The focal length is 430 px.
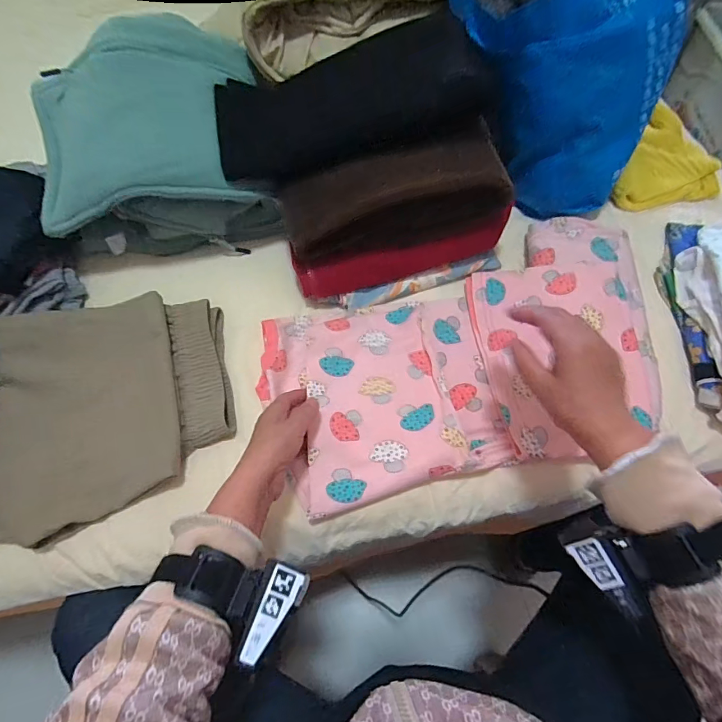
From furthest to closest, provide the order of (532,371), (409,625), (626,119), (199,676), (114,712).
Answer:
(409,625)
(626,119)
(532,371)
(199,676)
(114,712)

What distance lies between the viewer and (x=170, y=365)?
1.600ft

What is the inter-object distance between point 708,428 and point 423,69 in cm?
50.6

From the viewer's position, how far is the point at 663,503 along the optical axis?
0.292m

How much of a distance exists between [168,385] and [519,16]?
21.31 inches

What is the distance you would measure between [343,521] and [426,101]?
18.54 inches

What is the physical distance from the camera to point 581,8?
0.447 m

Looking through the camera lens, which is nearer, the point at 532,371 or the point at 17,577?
the point at 532,371

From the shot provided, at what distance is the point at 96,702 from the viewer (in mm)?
232

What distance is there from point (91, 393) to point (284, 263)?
27.6 centimetres

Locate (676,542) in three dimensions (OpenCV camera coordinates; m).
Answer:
(0.209, 0.120, 0.289)

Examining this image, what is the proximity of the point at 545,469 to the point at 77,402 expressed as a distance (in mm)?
510

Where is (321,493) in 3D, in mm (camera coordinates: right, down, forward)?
(-41, 135, 438)

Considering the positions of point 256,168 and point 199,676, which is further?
point 256,168

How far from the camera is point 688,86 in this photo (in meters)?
1.020

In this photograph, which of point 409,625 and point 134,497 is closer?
point 134,497

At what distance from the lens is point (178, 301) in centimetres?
54.9

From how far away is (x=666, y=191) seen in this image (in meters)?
0.622

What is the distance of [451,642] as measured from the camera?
752 mm

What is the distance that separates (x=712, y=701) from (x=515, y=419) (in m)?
0.251

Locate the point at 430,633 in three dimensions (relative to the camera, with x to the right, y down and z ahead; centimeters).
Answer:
(12.3, 48.2, 76.2)

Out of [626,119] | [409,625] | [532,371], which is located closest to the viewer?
[532,371]

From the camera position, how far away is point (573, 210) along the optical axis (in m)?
0.583
